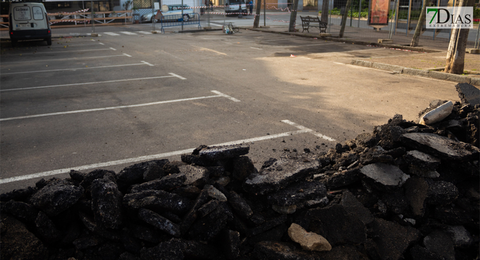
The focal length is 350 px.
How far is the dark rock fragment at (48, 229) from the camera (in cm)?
304.7
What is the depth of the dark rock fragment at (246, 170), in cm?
381.8
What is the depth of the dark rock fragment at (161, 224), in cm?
304.9
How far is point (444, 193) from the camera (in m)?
3.80
